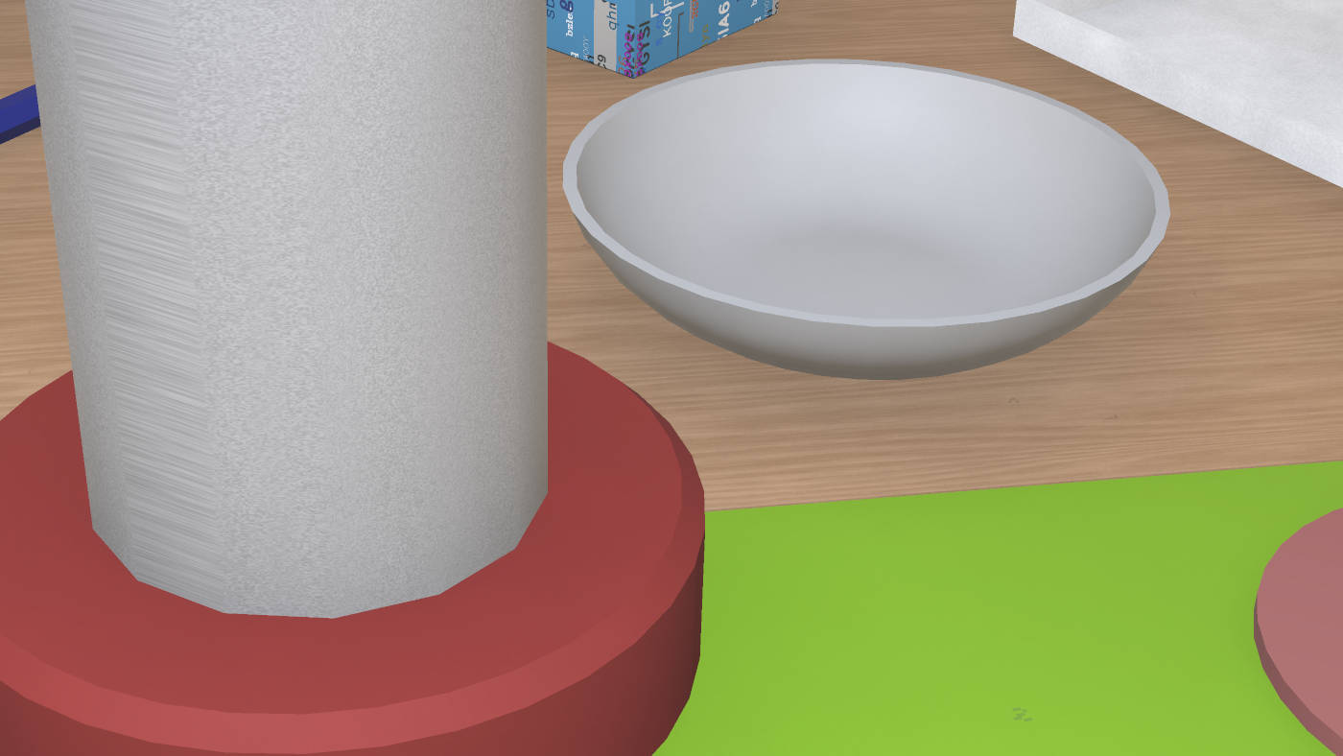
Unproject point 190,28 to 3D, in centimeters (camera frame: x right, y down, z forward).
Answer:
(-6.3, -4.6, 29.5)

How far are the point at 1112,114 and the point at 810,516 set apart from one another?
211 mm

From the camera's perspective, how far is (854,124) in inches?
21.37

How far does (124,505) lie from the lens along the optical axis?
0.345m

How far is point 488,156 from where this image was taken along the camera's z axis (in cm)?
32.1

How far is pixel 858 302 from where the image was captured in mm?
497

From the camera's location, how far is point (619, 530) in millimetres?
365

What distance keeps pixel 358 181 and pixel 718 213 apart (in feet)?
0.734

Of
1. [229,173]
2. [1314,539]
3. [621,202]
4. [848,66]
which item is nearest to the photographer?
[229,173]

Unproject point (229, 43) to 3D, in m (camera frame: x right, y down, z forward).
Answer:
(-0.058, -0.044, 0.295)

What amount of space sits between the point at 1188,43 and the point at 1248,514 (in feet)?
0.762

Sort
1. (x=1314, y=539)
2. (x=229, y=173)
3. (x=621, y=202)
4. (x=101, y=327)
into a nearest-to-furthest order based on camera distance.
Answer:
(x=229, y=173) → (x=101, y=327) → (x=1314, y=539) → (x=621, y=202)

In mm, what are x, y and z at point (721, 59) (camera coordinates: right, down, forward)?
(14, -88, 622)

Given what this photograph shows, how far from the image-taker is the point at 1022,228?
1.702 feet

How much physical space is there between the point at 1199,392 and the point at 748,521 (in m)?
0.109

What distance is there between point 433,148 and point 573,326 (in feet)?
0.599

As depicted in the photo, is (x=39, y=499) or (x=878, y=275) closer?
(x=39, y=499)

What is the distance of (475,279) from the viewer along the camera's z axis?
32.9cm

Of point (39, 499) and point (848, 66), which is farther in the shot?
point (848, 66)

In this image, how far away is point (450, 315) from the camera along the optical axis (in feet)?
1.073

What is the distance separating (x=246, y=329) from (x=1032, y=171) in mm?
256

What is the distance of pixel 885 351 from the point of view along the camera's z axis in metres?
0.439
